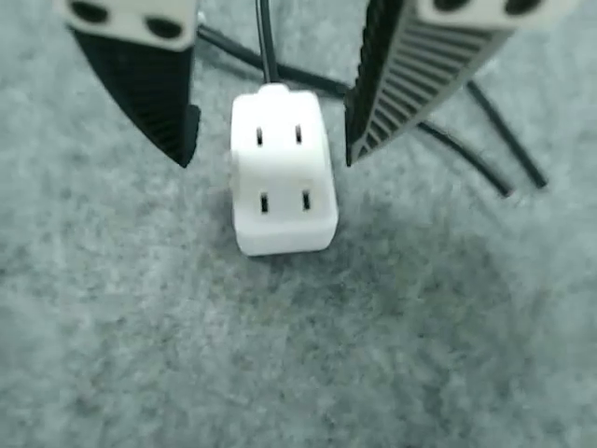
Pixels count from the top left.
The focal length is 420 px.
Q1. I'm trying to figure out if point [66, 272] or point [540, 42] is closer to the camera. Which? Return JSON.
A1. {"result": "point [66, 272]"}

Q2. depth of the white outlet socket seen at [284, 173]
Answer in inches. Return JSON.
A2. {"result_in": 4.8}

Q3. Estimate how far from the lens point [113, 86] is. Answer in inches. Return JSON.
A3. {"result_in": 3.6}

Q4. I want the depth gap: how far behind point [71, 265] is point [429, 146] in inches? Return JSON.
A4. {"result_in": 1.4}

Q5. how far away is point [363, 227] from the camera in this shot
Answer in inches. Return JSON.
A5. {"result_in": 5.5}

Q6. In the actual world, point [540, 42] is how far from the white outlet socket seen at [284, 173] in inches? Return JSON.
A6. {"result_in": 5.9}

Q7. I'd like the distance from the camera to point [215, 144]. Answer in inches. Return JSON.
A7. {"result_in": 5.8}

